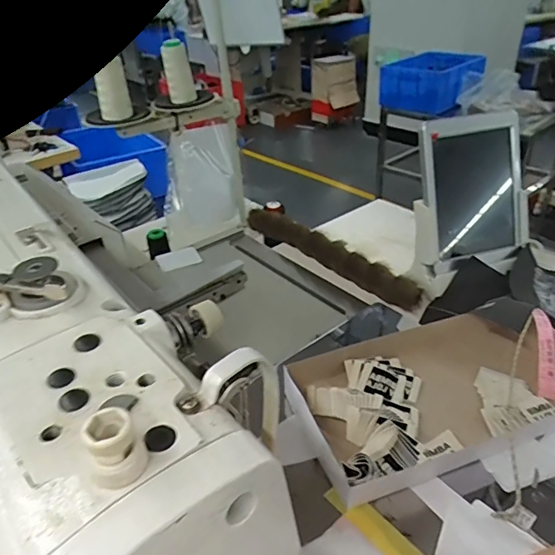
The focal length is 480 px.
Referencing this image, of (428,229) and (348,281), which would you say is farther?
(348,281)

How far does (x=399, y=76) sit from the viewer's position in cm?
205.0

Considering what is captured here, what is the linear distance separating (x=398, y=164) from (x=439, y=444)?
221.5 cm

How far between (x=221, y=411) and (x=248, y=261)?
0.573 meters

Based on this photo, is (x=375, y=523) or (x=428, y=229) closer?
(x=375, y=523)

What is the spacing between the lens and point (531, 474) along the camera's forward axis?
0.450 meters

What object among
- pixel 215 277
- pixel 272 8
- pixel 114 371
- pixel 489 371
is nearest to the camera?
pixel 114 371

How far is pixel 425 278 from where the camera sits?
68.3 cm

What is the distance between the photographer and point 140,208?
4.973ft

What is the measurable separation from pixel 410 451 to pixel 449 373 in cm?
13.0

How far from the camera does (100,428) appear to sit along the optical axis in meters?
0.168

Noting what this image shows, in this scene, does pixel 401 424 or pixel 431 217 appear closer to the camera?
pixel 401 424

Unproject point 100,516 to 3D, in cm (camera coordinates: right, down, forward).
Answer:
(-5.9, 8.0, 16.1)

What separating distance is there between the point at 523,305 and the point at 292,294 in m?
0.311

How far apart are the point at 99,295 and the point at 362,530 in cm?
30.0

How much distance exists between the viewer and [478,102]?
210.3 cm

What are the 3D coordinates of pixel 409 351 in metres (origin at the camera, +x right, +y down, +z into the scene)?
(0.153, 0.086, 0.562)

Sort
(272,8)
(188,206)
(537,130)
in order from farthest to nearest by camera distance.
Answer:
(537,130)
(188,206)
(272,8)

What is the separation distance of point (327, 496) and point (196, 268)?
0.425 m

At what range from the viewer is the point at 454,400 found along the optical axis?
523 mm

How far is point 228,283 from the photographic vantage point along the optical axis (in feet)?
2.094

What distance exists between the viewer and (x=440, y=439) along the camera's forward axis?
475 mm

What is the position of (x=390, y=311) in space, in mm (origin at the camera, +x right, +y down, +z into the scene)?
(154, 46, 655)
